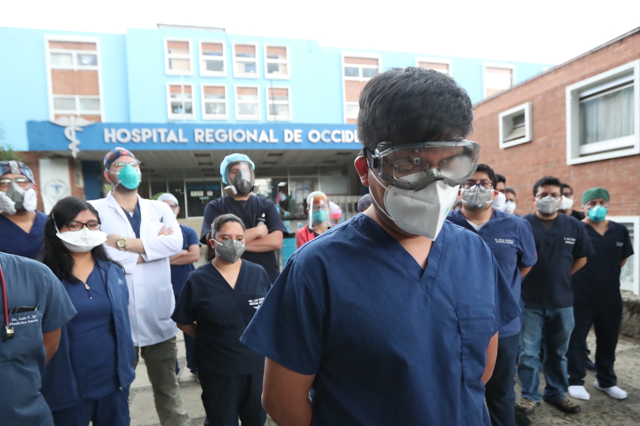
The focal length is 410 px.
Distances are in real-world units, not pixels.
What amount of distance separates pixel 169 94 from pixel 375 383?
2202cm

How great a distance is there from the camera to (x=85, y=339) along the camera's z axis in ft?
7.83

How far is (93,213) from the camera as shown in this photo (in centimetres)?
264

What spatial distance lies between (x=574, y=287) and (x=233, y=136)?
1220cm

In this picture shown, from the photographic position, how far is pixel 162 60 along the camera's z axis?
20.9 metres

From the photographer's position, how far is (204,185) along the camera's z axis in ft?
63.7

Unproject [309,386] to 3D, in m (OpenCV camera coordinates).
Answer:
(-0.03, 0.52, 1.20)

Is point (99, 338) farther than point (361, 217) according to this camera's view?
Yes

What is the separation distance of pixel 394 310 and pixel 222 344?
187 cm

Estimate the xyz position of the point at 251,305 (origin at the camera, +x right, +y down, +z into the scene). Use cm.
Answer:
(-46, 63, 281)

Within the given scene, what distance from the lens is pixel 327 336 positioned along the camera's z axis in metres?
1.14

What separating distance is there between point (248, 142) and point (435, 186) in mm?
13939

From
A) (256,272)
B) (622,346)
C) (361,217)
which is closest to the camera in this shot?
(361,217)

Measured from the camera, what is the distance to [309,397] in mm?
1301

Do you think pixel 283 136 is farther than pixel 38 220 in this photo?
Yes

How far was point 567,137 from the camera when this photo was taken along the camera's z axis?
840 cm

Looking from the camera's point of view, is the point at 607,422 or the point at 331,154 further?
the point at 331,154

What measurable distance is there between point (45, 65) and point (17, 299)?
871 inches

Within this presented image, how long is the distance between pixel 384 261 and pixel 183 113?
21741 millimetres

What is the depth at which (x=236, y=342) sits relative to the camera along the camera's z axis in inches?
106

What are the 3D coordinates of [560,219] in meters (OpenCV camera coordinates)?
(2.35, 0.07, 3.94)

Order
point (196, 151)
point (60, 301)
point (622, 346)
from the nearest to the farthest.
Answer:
1. point (60, 301)
2. point (622, 346)
3. point (196, 151)

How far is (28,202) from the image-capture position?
3112 mm
